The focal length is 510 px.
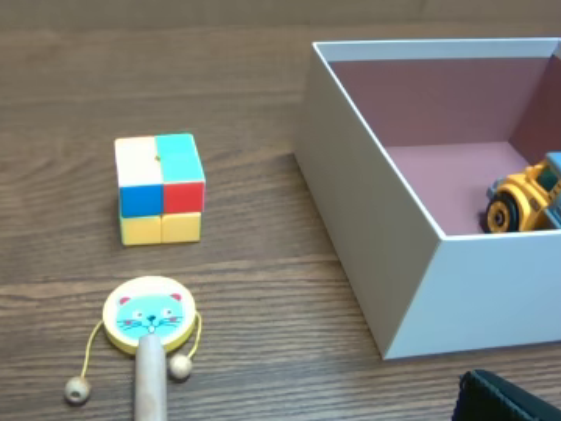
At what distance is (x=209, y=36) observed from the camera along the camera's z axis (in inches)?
21.83

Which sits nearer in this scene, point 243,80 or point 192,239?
point 192,239

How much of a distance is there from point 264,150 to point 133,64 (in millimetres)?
185

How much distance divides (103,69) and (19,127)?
118mm

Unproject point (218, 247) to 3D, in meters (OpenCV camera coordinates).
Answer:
(-0.040, 0.023, 0.321)

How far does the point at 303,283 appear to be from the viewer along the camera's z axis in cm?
30.9

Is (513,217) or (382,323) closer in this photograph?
(382,323)

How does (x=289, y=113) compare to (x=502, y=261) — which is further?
(x=289, y=113)

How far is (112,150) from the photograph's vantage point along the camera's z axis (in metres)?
0.38

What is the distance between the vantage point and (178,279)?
0.973ft

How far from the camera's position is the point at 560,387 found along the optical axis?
281 mm

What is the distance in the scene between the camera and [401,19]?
643 millimetres

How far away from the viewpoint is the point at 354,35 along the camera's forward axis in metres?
0.60

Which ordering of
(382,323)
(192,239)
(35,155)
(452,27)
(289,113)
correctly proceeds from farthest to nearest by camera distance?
(452,27) → (289,113) → (35,155) → (192,239) → (382,323)

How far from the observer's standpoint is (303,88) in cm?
49.0

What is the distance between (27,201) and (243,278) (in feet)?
0.52

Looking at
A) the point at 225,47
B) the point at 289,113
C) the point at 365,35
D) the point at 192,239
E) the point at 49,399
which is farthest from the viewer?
the point at 365,35

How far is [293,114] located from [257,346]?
0.24 meters

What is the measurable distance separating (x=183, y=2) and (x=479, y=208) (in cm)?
37.7

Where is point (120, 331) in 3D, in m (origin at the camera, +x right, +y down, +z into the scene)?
(-0.082, 0.062, 0.252)

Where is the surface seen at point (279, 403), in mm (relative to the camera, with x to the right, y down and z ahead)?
(-1, 94, 249)

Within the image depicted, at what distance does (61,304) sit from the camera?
27.0cm

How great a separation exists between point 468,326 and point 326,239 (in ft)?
0.34
